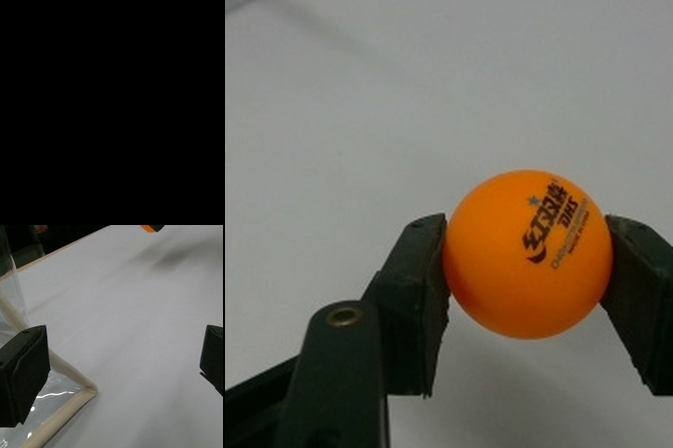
Q: how far behind pixel (641,267), depth-wise, is pixel (296,129)?
A: approximately 0.136 meters
Q: Which sits closer to the camera, pixel (619,114) or the orange ping-pong ball at pixel (526,254), in this frame?
A: the orange ping-pong ball at pixel (526,254)
Q: Give me the depth of pixel (348,34).
A: approximately 0.244 meters
